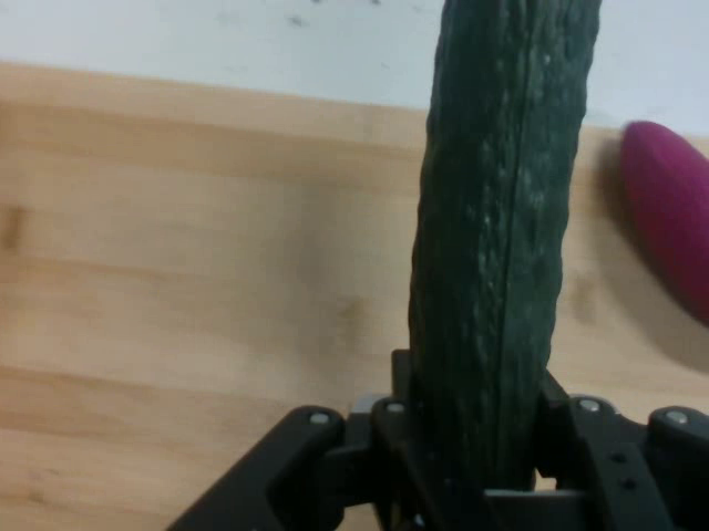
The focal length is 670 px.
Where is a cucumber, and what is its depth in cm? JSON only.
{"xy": [513, 58], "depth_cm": 13.1}
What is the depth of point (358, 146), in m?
0.298
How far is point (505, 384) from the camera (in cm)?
13.7
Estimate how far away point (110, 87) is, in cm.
30.5
